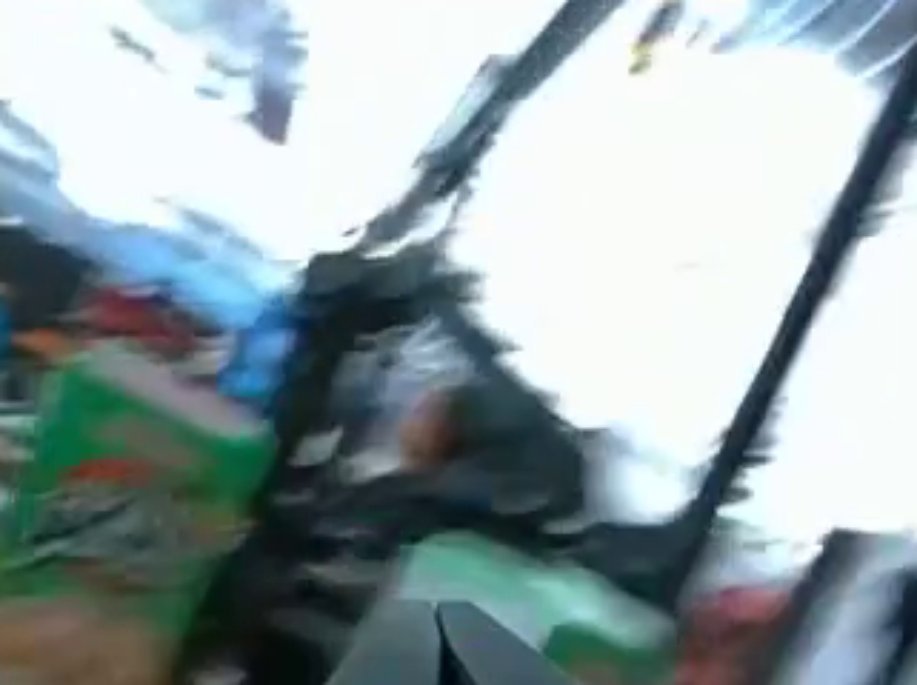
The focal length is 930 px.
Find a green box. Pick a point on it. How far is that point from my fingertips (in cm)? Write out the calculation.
Where the fingertips would meet: pixel (447, 645), depth ≈ 11.0 cm
Green box: pixel (121, 520), depth ≈ 31.3 cm
Ahead = object depth − fingertip depth = 31.3 − 11.0 = 20.3 cm
Right of the fingertips ≈ -9.1 cm
Down from the fingertips ≈ -0.6 cm
Straight-line distance = √(ahead² + right² + down²) = √(20.3² + (-9.1)² + (-0.6)²) = 22.3 cm
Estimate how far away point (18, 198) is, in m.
2.975
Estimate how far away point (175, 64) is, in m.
2.968
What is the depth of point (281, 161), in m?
2.979
